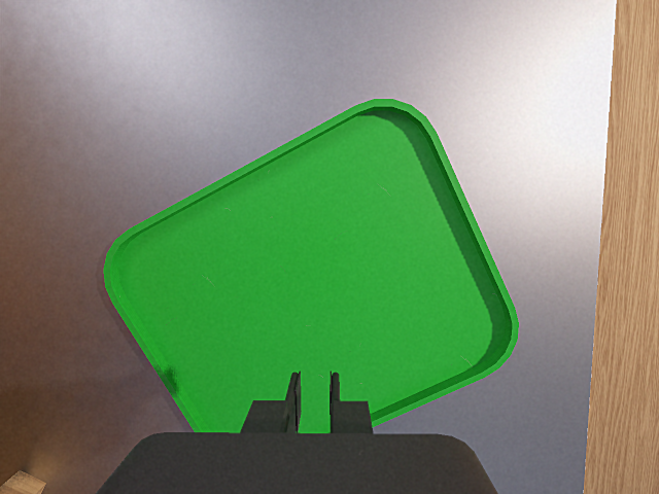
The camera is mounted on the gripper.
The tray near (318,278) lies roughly 11.8 centimeters from the fingertips.
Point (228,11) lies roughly 28.4 centimeters from the fingertips.
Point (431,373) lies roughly 16.3 centimeters from the fingertips.
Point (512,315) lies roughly 19.2 centimeters from the fingertips.
